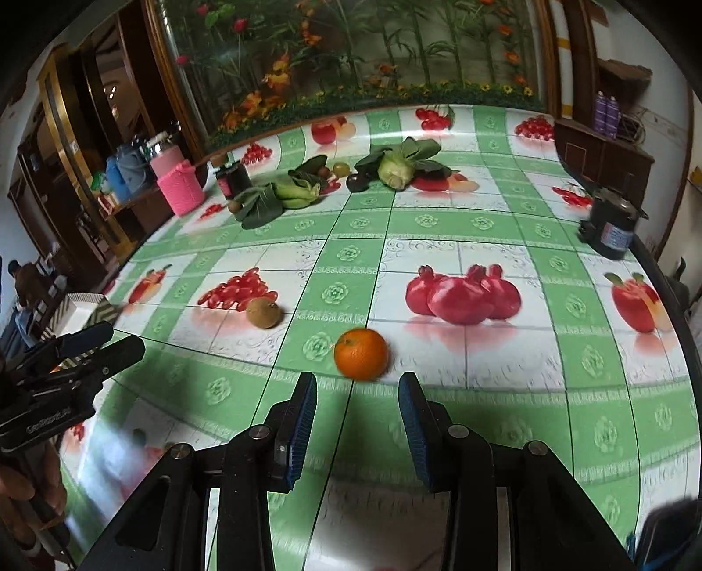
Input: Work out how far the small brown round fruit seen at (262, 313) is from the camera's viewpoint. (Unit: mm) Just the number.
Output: 191
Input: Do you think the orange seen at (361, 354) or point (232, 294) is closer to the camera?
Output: orange seen at (361, 354)
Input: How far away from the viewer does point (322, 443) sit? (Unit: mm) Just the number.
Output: 140
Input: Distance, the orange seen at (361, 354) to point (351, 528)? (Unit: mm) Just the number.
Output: 95
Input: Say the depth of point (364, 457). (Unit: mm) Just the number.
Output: 131
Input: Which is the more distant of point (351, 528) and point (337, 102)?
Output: point (337, 102)
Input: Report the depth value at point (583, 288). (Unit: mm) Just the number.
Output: 167
